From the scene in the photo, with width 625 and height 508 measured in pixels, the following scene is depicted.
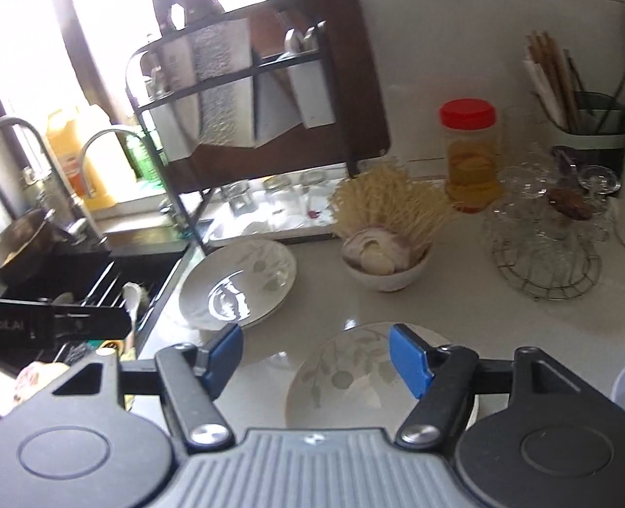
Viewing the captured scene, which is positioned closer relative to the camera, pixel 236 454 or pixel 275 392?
pixel 236 454

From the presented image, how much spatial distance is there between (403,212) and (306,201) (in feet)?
0.69

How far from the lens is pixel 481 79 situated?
492 mm

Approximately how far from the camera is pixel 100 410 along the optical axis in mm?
57

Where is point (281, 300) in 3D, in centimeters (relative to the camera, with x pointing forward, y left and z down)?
(45.9, 4.0, 6.0)

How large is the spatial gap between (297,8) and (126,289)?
61.6cm

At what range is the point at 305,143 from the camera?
1.723ft

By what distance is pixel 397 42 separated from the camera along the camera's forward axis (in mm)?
486

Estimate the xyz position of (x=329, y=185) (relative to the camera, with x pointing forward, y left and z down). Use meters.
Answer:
(0.582, -0.028, -0.113)

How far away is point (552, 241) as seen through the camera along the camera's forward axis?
34.2 centimetres

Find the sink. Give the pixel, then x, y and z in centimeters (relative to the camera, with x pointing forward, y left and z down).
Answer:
[68, 275], at (87.5, 71.3, 6.6)

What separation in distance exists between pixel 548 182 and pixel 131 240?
2.680ft

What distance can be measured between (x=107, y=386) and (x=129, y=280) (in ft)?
2.56

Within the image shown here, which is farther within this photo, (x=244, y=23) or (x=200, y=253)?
(x=200, y=253)

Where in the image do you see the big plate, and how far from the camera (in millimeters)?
(238, 284), 548 millimeters

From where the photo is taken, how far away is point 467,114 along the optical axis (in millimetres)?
466

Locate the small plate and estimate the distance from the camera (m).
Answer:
[359, 372], 0.373 m

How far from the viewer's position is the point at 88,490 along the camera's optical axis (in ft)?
0.12

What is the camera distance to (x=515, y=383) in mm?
70

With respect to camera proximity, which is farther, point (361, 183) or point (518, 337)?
point (361, 183)
